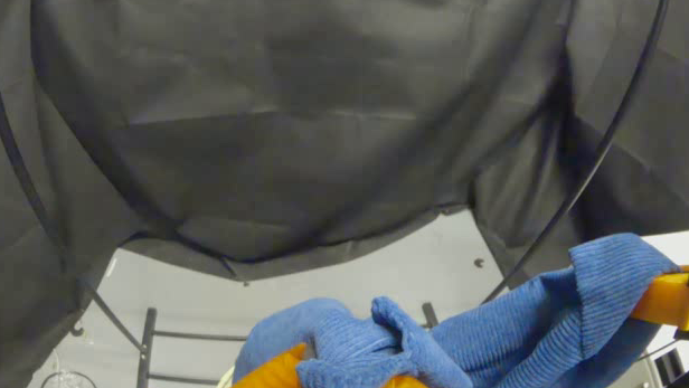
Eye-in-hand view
> So how far away from us is the spot at column 424, row 75 in this picture in inches?
35.8 in
> Compare the spot at column 85, row 50 with the spot at column 94, row 285: which one is closer to the camera?
the spot at column 85, row 50
> Distance of the spot at column 616, row 211 from the lens in inches?
38.6 in
> distance from the spot at column 98, row 272 to the spot at column 94, row 285 in inches?
2.2 in
> Find the distance between the spot at column 118, row 32 and the camera. I need it in inches.
24.8 in
> What depth would a depth sensor at the camera report for the spot at column 384, row 59 in inches?
33.8 in
> I'd like the distance from the camera to the spot at column 98, row 272. I need it in inches.
33.1 in
> What is the distance between the spot at column 85, row 50 and the spot at column 616, row 211, measured point to point in inches?
66.5 in
